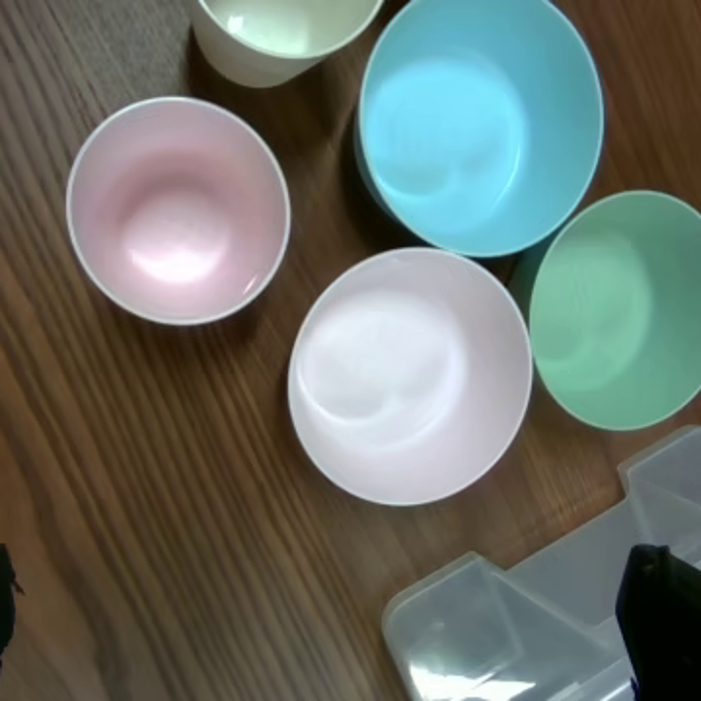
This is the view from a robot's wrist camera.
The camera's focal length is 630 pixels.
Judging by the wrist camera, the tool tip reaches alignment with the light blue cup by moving up.
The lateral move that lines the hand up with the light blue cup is 8.3 centimeters right.
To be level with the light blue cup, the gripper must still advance 27.5 centimeters.
